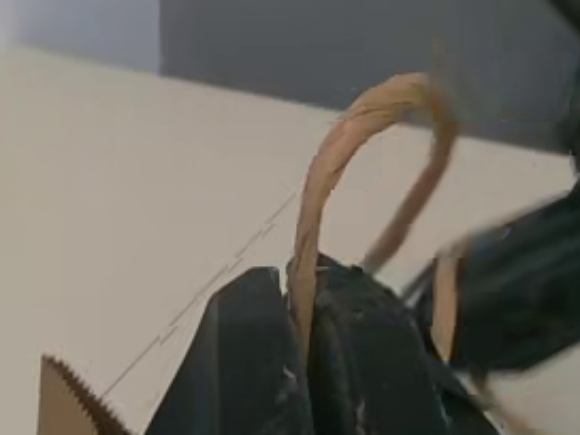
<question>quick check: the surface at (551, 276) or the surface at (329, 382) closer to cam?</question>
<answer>the surface at (329, 382)</answer>
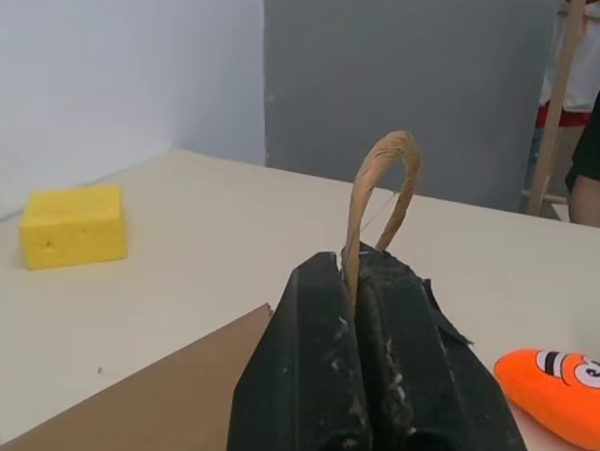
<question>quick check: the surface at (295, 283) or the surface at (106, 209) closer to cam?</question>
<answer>the surface at (295, 283)</answer>
